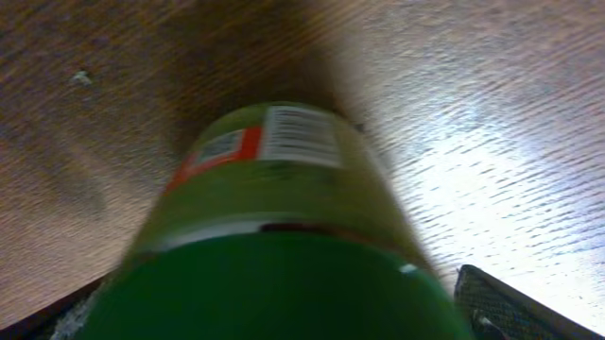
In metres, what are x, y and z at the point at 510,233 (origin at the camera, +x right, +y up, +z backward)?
(0.087, -0.027, -0.125)

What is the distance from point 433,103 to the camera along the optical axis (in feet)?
0.32

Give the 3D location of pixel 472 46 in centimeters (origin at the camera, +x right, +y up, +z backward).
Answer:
(5.0, 3.6, -8.8)

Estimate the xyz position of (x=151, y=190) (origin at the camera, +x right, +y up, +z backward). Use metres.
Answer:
(-0.053, -0.008, -0.109)

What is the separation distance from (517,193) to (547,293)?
0.226 feet

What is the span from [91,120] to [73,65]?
17 millimetres

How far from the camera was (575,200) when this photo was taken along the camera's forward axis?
0.12 m

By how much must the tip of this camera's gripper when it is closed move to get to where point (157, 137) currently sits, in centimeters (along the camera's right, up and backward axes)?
(-4.6, 4.5, -0.4)

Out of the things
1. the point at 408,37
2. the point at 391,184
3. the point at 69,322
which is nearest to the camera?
the point at 69,322

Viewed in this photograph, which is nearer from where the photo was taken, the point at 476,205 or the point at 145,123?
the point at 145,123

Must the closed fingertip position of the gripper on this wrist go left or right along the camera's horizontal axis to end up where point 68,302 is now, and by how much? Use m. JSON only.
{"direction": "left", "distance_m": 0.052}

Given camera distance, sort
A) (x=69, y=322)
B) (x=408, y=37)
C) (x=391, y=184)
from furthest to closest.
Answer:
(x=391, y=184) → (x=408, y=37) → (x=69, y=322)

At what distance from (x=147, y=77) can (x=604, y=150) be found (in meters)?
0.15

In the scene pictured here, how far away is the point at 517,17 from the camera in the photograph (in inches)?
3.34

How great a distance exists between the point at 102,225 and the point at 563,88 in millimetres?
166

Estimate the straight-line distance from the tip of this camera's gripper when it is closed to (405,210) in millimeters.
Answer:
50

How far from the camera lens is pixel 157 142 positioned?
0.326 feet

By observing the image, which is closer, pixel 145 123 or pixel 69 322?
pixel 69 322

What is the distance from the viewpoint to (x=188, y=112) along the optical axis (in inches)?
3.74

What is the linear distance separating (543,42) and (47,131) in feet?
0.50

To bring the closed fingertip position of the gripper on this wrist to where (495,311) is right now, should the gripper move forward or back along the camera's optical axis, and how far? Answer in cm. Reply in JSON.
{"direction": "back", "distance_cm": 2.6}

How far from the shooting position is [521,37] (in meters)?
0.09

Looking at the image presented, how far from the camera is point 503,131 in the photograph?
0.10 meters

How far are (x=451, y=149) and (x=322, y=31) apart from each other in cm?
5.9

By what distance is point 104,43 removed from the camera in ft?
0.28

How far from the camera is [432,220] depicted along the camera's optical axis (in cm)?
12.0

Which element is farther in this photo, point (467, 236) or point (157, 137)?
point (467, 236)
